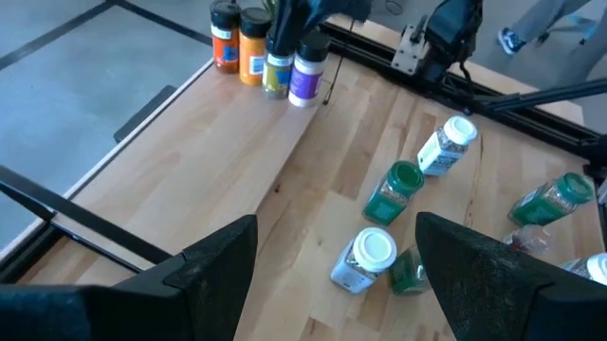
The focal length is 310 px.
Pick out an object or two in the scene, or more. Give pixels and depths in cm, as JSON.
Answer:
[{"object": "wooden board", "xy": [190, 134], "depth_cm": 43.6}]

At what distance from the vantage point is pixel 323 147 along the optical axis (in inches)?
20.62

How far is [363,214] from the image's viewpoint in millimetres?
463

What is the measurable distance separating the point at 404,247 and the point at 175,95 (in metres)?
0.43

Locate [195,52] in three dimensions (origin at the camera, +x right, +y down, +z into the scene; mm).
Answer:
(-633, -699, 1769)

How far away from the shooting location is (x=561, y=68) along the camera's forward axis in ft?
7.82

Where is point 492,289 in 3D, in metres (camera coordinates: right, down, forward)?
(0.042, 0.026, 0.068)

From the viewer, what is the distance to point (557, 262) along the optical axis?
1.566ft

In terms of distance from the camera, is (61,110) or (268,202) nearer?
(268,202)

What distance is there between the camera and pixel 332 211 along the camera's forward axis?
0.46 meters

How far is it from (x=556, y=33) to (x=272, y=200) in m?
3.45

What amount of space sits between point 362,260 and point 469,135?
0.27 m

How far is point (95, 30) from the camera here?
172.0cm

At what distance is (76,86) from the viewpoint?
1.49 meters

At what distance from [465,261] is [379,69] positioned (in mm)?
638

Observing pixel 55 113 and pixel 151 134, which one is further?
pixel 55 113

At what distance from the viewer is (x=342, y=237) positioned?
1.442ft

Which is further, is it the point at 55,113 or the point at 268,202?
the point at 55,113
